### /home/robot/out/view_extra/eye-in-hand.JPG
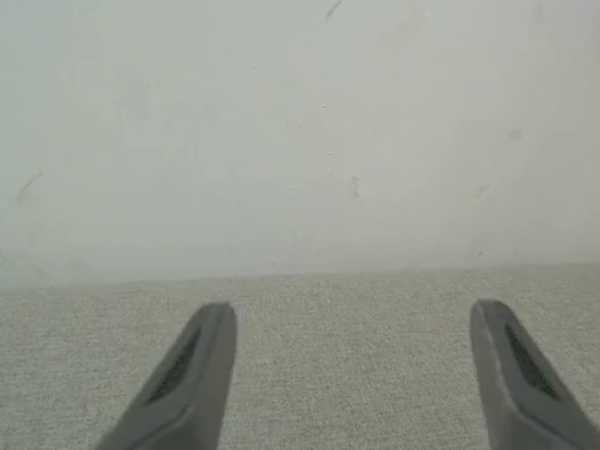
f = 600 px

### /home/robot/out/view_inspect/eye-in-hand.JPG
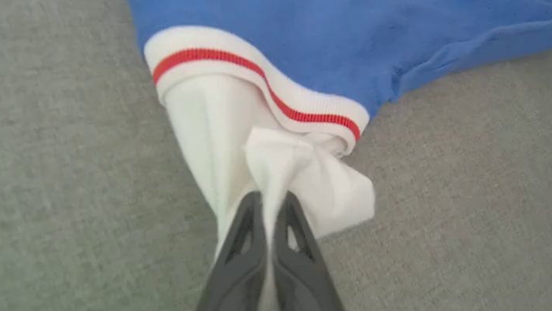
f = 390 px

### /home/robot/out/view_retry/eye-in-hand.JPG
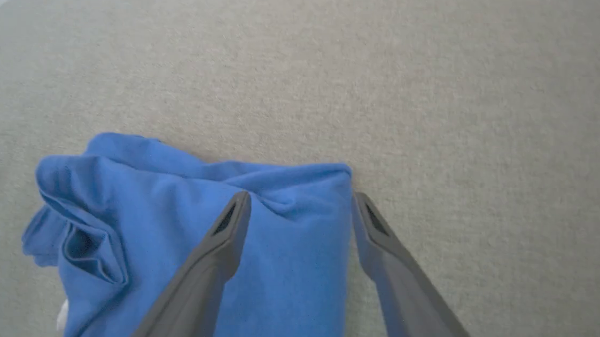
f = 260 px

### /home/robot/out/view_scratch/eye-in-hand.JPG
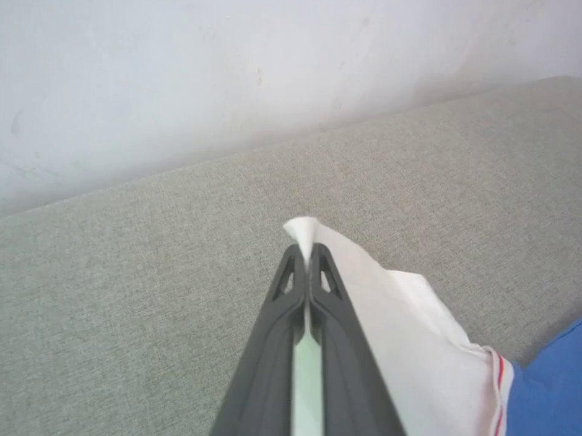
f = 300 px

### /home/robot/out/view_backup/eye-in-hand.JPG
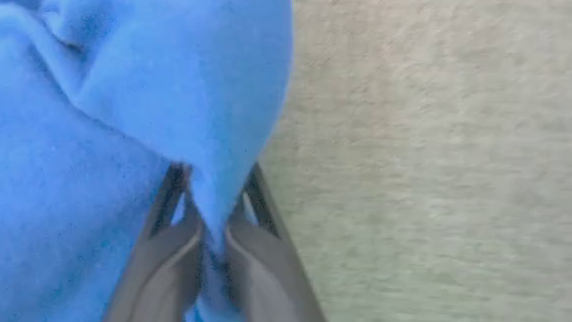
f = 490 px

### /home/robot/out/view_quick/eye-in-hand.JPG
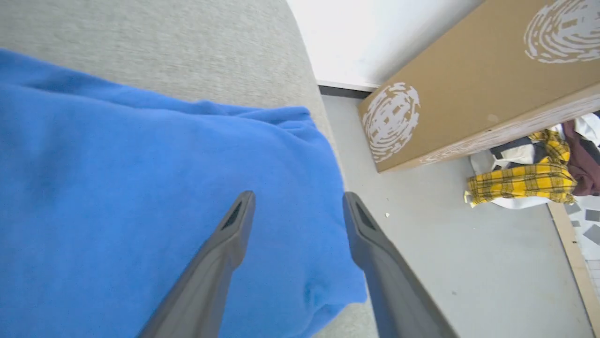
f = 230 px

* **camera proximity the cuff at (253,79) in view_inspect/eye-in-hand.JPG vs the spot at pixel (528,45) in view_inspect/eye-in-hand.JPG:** the cuff at (253,79) in view_inspect/eye-in-hand.JPG
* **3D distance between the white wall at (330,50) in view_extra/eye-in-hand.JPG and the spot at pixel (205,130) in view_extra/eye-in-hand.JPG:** 10.3 centimeters
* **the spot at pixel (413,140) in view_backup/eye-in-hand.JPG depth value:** 14.5 centimeters
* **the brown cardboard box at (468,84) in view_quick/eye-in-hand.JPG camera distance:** 48.9 centimeters
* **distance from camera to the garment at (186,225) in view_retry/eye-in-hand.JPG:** 15.5 centimeters
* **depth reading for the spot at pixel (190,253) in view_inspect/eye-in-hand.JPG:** 12.4 centimeters
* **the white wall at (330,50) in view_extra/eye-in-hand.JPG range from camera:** 40.8 centimeters
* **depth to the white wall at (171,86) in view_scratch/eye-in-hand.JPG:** 30.8 centimeters
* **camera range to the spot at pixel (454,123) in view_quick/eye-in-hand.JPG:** 52.0 centimeters
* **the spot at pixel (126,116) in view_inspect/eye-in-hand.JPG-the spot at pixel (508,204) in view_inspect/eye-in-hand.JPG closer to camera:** the spot at pixel (126,116) in view_inspect/eye-in-hand.JPG
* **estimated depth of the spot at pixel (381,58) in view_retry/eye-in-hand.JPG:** 22.6 centimeters
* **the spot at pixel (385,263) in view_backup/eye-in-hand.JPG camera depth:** 14.1 centimeters
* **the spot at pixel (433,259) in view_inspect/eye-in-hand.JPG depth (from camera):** 16.6 centimeters
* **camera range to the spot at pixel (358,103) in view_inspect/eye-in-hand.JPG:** 16.9 centimeters
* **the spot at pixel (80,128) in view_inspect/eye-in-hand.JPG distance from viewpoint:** 12.6 centimeters
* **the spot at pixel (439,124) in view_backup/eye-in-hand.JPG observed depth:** 14.5 centimeters
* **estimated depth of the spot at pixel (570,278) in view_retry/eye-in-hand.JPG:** 15.2 centimeters
